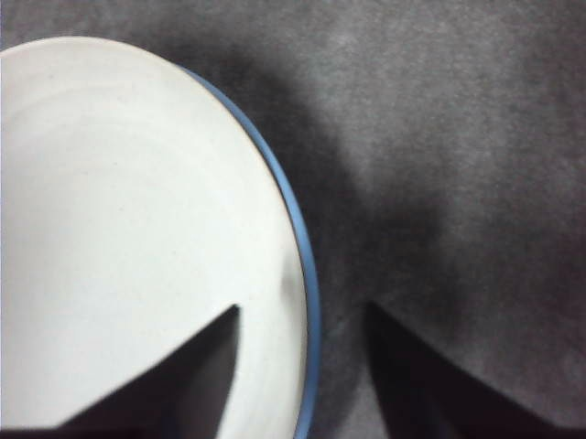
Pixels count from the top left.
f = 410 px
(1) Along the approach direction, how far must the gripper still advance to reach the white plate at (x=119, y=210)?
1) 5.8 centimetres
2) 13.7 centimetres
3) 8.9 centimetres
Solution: 1
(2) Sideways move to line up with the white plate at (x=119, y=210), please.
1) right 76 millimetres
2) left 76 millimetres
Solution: 2
